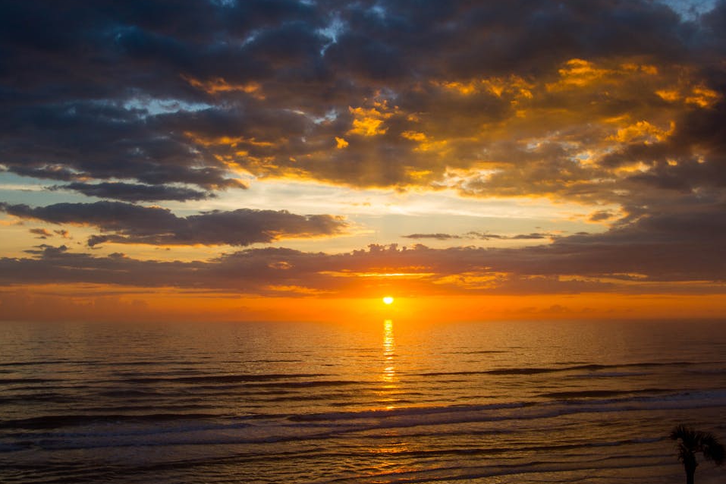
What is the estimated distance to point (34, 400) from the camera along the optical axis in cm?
4301

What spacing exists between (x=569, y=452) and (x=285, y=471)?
1424cm

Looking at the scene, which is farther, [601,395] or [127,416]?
[601,395]

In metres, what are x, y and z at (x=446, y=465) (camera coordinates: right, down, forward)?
(3.94, 10.55, 26.00)

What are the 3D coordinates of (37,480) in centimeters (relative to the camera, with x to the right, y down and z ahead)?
(-1406, 1035, 2428)

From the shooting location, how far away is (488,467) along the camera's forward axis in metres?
25.5

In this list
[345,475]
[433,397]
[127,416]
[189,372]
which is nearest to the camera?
[345,475]

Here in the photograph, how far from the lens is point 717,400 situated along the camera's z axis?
138 feet

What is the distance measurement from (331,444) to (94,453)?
12235 millimetres

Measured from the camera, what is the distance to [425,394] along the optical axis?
47255 mm

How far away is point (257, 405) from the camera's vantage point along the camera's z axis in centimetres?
4213

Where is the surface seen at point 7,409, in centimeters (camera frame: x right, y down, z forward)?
(-2507, 1185, 3970)

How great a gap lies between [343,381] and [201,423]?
22.1m

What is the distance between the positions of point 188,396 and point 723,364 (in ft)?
200

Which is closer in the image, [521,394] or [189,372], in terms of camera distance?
[521,394]

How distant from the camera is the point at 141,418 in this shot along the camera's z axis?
3723 centimetres

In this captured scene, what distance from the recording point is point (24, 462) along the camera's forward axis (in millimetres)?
27196

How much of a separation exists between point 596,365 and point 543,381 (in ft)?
60.9

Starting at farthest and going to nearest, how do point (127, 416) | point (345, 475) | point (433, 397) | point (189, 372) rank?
point (189, 372)
point (433, 397)
point (127, 416)
point (345, 475)

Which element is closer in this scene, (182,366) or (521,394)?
(521,394)

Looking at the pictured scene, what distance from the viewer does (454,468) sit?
25.5 meters

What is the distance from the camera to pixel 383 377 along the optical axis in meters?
59.2

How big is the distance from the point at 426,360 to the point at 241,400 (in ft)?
129
